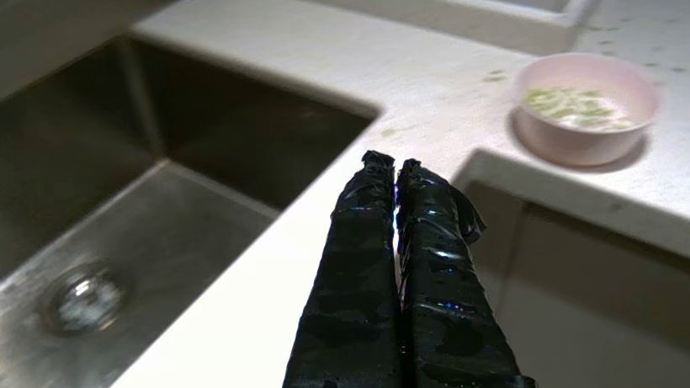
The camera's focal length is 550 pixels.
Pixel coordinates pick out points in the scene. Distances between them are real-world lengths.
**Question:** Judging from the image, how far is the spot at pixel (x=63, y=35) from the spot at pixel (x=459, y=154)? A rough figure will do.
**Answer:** about 0.50 metres

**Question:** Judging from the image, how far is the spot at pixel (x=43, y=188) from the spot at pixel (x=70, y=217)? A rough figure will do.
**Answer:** about 0.06 metres

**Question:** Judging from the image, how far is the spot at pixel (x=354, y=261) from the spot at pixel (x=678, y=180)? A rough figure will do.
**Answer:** about 0.43 metres

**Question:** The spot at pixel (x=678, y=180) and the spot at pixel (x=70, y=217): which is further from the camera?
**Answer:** the spot at pixel (x=70, y=217)

